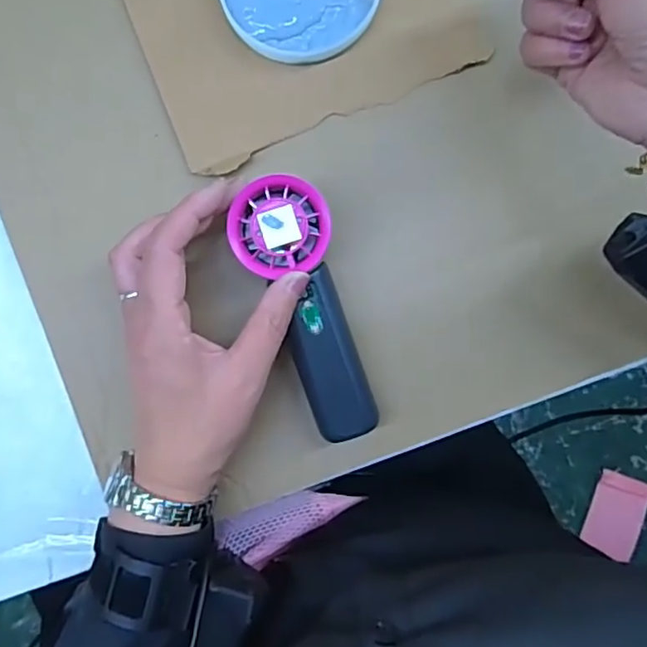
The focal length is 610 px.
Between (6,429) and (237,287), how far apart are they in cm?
17.3

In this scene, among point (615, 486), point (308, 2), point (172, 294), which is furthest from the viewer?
point (615, 486)

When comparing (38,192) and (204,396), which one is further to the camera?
(38,192)

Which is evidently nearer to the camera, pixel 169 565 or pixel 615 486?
pixel 169 565

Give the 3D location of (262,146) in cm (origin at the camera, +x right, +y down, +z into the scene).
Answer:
(-3.9, -11.2, 37.4)

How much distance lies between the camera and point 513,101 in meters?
0.37

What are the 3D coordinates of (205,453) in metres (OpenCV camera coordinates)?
(-0.061, 0.067, 0.316)

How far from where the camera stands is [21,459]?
0.38 metres

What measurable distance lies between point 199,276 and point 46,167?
121 millimetres

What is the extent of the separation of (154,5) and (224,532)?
0.36 m

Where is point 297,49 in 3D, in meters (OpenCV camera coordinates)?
(-0.016, -0.173, 0.370)

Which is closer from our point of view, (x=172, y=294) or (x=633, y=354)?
(x=172, y=294)

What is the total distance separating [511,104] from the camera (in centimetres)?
36.8

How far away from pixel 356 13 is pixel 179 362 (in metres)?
0.24

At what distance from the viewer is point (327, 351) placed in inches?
13.82

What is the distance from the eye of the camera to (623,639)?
0.666 feet

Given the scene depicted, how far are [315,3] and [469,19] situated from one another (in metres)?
0.10

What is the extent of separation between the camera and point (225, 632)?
1.026 ft

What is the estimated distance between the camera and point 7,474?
0.39 meters

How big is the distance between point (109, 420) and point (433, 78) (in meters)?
0.30

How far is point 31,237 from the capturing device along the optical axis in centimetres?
37.5

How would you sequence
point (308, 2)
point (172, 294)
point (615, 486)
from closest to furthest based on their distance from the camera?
point (172, 294), point (308, 2), point (615, 486)

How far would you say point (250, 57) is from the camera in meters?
0.37
